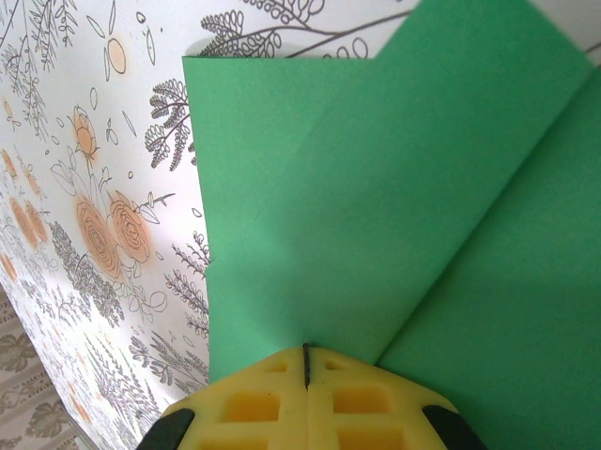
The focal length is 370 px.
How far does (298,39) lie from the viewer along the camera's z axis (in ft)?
0.20

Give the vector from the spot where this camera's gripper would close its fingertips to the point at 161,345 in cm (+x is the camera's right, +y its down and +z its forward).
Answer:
(-6.5, 1.9, 7.3)

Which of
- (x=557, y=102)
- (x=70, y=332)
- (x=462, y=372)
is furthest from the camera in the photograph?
(x=70, y=332)

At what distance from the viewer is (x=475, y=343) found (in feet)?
0.20

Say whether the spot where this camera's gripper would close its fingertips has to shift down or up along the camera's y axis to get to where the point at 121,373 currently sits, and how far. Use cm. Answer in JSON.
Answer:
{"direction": "down", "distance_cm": 6.3}

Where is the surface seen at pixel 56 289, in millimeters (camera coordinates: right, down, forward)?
(-188, 49, 277)

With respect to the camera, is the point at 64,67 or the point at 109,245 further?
the point at 109,245

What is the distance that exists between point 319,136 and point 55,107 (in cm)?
13.2

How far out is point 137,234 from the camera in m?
0.14

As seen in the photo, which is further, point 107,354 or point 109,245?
point 107,354

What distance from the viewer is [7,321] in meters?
0.61

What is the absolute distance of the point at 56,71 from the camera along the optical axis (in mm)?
131

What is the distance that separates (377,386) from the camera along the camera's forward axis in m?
0.07

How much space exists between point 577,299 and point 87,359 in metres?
0.35

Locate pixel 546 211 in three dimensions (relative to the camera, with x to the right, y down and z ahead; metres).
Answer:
(0.032, -0.002, 0.048)

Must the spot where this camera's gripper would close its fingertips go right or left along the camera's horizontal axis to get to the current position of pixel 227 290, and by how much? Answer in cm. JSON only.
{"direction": "left", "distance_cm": 2.3}

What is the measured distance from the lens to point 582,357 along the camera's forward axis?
0.05 metres

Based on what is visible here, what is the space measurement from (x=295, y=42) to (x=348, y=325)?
0.06 m

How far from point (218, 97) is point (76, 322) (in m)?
0.27

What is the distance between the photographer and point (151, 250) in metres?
0.13

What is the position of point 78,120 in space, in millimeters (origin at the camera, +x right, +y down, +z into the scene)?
(-83, -39, 135)

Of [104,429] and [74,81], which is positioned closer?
[74,81]

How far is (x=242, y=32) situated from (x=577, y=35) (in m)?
0.05

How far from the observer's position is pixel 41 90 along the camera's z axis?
0.483ft

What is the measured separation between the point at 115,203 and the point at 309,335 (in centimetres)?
9.6

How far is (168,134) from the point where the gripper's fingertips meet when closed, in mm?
71

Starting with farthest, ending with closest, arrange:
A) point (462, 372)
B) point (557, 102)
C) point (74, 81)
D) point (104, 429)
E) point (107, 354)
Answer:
1. point (104, 429)
2. point (107, 354)
3. point (74, 81)
4. point (462, 372)
5. point (557, 102)
